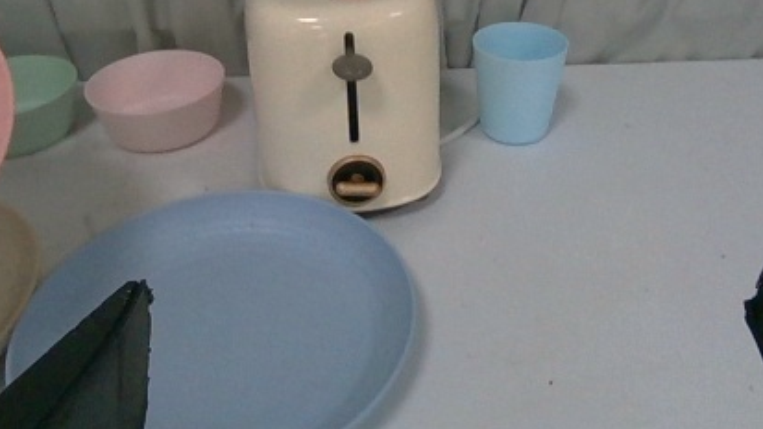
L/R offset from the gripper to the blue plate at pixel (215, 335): left by 10 cm
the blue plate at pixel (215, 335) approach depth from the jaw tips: 24 cm
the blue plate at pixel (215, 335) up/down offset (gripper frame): down by 26 cm
